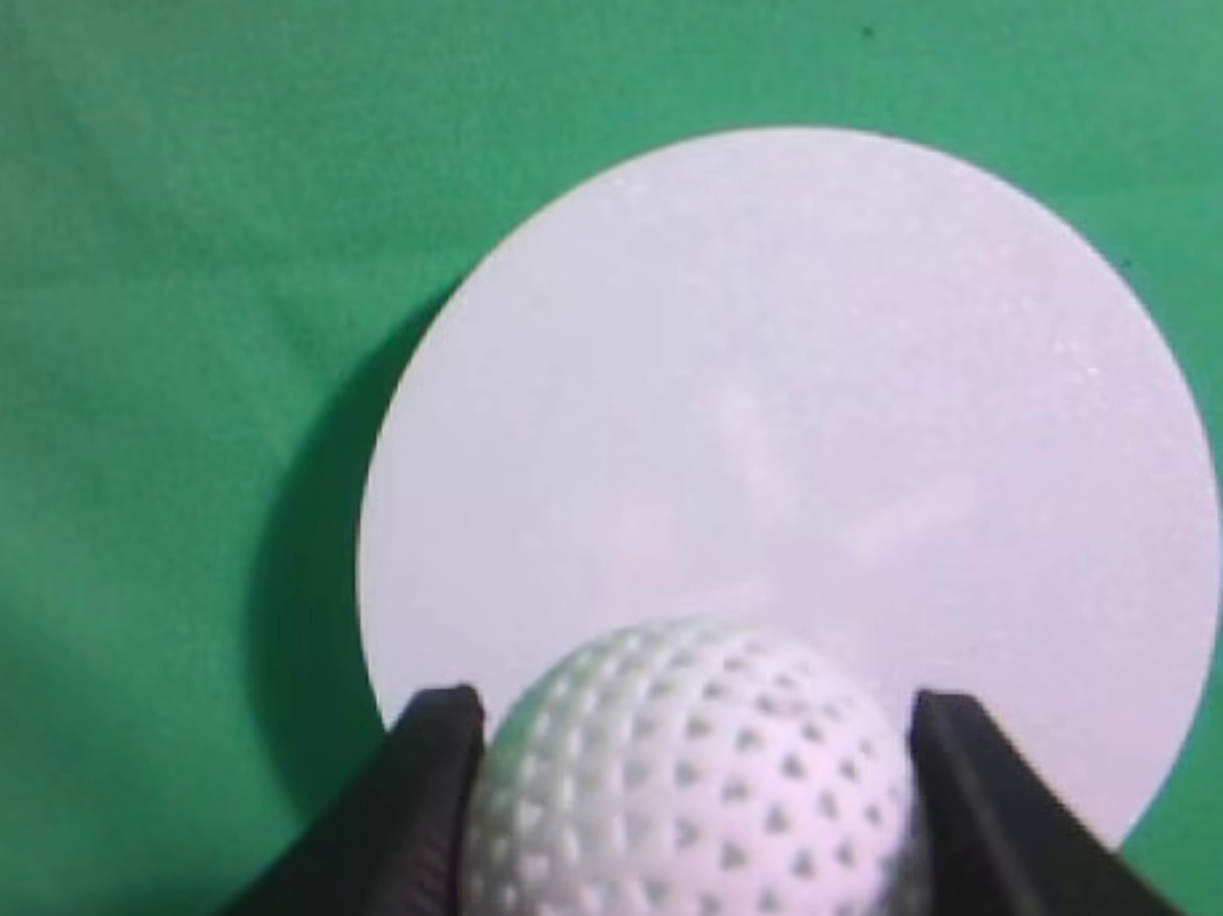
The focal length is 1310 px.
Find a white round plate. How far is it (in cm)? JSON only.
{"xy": [802, 383], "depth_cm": 17.8}
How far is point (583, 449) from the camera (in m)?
0.176
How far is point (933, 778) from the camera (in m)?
0.103
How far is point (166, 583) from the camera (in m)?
0.192
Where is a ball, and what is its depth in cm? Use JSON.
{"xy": [695, 855], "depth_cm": 9.2}
